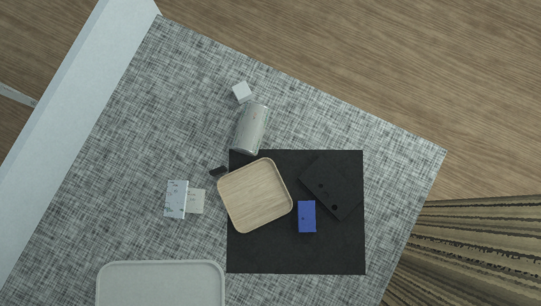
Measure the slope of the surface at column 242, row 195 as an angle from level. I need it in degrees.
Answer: 0
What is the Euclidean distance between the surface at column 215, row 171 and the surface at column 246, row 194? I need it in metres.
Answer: 0.10
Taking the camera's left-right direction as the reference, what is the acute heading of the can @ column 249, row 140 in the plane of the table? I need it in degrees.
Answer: 73
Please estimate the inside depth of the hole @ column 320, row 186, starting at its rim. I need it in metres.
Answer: 0.01
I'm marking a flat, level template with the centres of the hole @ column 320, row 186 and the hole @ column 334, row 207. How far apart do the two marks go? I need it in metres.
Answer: 0.06
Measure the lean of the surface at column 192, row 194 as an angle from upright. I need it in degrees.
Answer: 90
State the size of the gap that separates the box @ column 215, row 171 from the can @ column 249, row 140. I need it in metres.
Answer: 0.04
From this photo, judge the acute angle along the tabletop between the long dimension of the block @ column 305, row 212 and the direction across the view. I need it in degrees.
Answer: 89
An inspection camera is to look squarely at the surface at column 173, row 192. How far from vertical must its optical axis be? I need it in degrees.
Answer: 43
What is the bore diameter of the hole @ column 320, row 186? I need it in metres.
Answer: 0.01
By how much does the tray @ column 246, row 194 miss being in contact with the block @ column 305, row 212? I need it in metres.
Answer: 0.01
